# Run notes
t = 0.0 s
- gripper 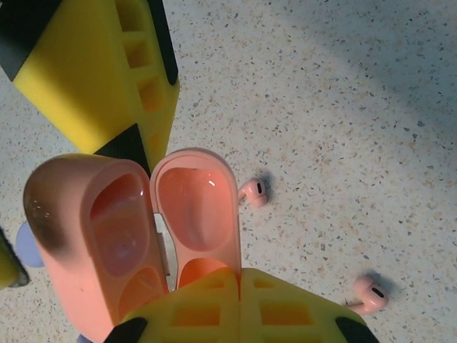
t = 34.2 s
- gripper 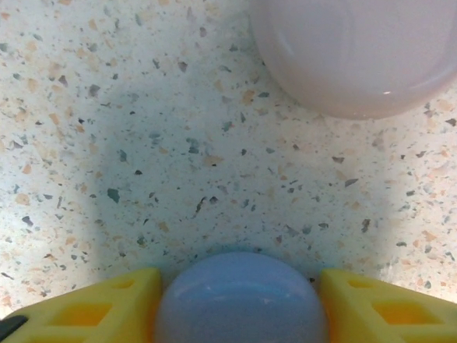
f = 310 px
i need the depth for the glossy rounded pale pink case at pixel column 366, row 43 57 mm
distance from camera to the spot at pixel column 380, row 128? 80 mm
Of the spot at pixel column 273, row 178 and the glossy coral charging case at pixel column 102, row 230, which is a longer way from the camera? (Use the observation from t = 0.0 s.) the spot at pixel column 273, row 178
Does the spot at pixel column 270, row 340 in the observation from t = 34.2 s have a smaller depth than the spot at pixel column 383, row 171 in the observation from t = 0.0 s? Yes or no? yes
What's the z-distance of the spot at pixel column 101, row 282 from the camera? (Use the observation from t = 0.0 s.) 68 mm
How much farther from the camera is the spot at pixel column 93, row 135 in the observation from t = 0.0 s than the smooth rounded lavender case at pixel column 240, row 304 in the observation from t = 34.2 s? 22 mm
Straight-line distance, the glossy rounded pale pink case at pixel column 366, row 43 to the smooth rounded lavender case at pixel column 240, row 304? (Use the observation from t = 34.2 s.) 64 mm
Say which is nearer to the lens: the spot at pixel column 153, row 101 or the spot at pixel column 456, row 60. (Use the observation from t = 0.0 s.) the spot at pixel column 153, row 101
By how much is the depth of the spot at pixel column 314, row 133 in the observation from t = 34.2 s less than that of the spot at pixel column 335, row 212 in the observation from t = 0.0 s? 131 mm
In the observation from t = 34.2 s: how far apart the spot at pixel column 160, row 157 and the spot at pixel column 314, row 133 42 mm
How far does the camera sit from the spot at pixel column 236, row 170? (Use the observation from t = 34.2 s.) 84 mm
